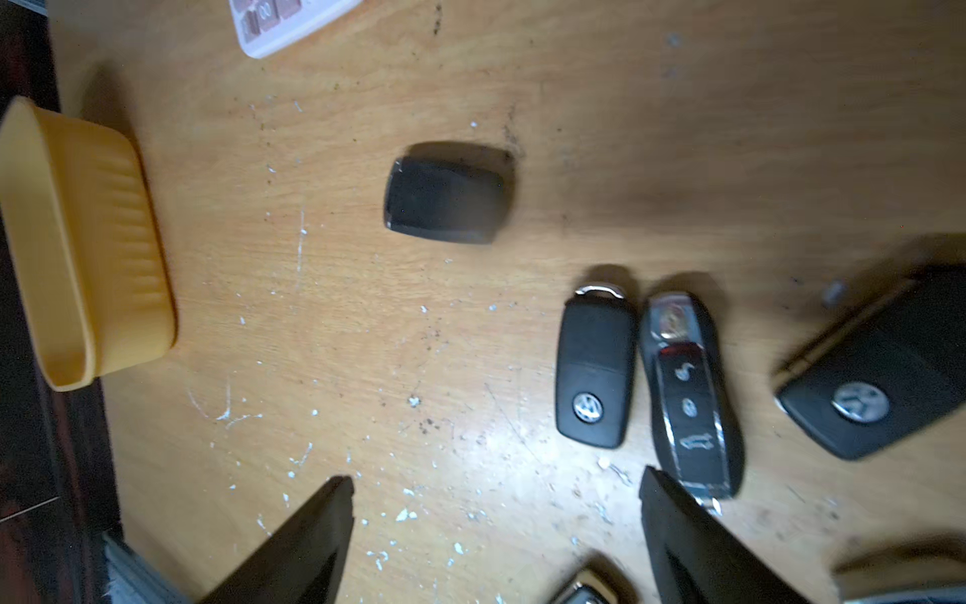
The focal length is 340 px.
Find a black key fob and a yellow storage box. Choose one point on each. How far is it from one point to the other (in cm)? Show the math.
Black key fob: at (598, 325), depth ≈ 14.4 cm
Yellow storage box: at (108, 330), depth ≈ 30.1 cm
Difference in the image plane ≈ 38.6 cm
Depth difference = 30.1 − 14.4 = 15.7 cm
Straight-line distance = √(difference in the image plane² + depth difference²) = √(38.6² + 15.7²) = 41.7 cm
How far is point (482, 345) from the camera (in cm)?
19.0
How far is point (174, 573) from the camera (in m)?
0.433
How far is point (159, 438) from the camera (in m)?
0.407
